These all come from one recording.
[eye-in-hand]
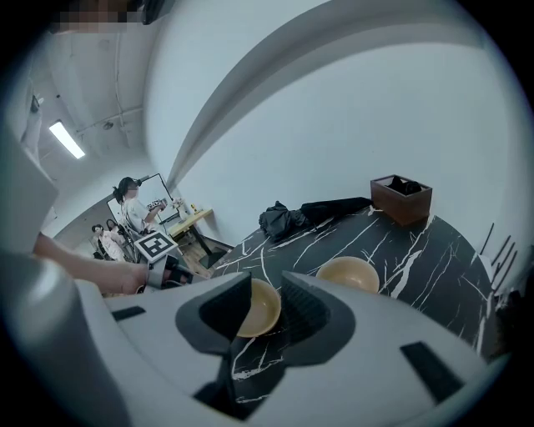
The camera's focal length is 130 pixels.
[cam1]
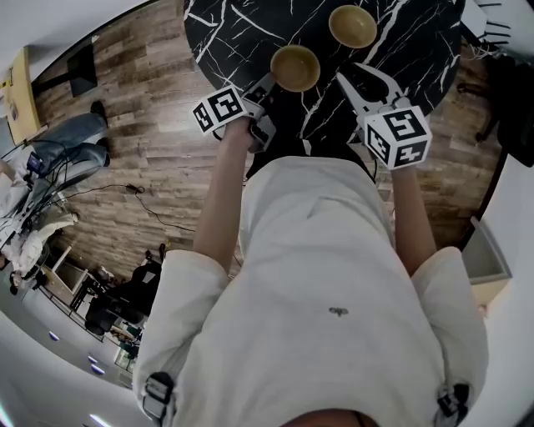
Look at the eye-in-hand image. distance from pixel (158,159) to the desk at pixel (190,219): 150 centimetres
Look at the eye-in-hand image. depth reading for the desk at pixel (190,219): 159 centimetres
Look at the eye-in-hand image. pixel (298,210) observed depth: 51 centimetres
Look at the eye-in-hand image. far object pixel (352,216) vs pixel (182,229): pixel (182,229)
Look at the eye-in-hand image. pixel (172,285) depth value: 17 centimetres
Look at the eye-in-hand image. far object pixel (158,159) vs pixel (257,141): pixel (158,159)
